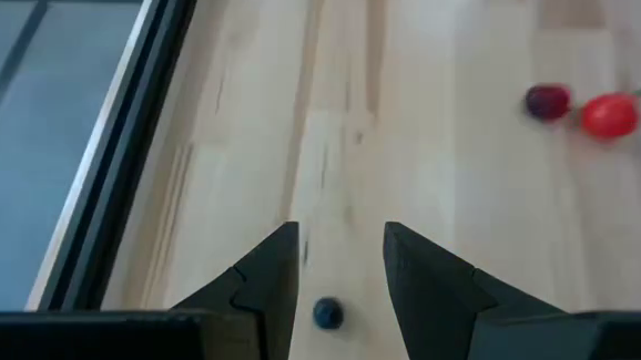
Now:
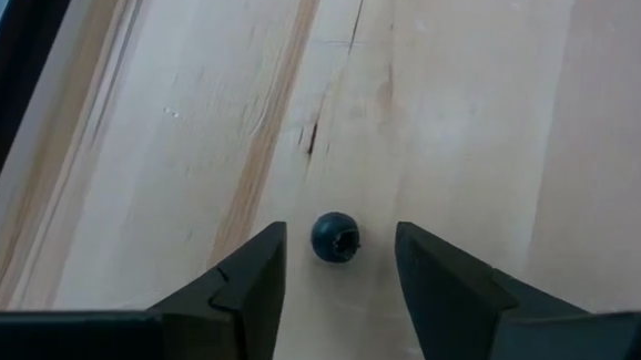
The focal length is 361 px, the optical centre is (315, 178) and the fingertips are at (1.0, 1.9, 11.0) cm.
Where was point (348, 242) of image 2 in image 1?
[337, 316]
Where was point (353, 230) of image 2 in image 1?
[339, 309]
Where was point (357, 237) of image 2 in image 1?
[341, 310]
